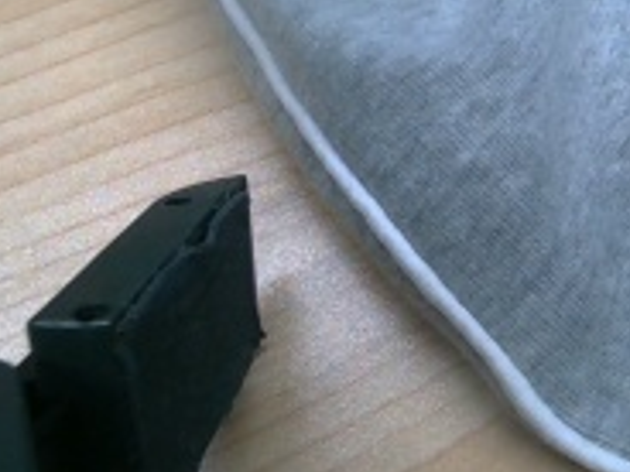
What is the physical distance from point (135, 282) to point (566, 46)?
0.069 m

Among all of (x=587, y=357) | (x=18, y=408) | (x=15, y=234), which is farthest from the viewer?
(x=15, y=234)

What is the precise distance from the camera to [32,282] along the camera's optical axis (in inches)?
4.66

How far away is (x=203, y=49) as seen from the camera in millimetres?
134

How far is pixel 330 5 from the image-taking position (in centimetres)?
10.4

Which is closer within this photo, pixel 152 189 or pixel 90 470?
pixel 90 470

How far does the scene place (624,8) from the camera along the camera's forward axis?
11.0 cm

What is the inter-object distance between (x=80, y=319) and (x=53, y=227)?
5.7 centimetres

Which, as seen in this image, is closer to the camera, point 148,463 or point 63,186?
point 148,463

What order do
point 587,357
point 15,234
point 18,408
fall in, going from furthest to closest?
point 15,234 → point 587,357 → point 18,408

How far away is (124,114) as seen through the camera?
130mm

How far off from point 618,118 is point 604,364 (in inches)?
1.40

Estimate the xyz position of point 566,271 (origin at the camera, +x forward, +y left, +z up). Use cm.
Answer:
(9.1, -3.2, -0.5)

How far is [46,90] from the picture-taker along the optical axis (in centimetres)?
13.4

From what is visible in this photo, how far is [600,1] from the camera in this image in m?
0.111

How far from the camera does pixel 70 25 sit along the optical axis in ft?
0.457

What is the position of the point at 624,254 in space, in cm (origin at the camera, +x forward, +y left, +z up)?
(9.2, -4.0, -0.3)

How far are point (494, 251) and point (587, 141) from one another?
0.022 meters

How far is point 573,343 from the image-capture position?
3.49 inches

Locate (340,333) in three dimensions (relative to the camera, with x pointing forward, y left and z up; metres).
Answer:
(0.110, -0.004, -0.014)

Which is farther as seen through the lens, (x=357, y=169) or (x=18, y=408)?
(x=357, y=169)

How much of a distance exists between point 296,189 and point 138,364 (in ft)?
0.159
